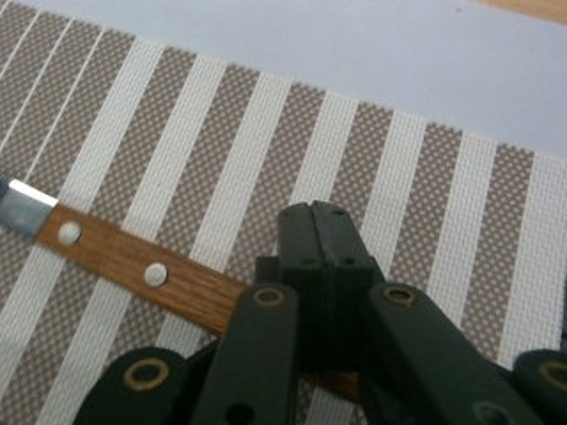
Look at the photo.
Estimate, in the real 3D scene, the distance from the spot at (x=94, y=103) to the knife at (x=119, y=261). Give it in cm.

Approximately 5.6cm

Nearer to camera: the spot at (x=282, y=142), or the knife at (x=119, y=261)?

The knife at (x=119, y=261)

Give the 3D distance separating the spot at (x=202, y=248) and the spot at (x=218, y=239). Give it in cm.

Approximately 0.5cm

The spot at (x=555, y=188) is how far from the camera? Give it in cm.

Approximately 11.7cm

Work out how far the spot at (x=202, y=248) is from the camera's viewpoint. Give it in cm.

Approximately 11.1cm

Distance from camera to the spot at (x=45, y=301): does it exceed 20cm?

No

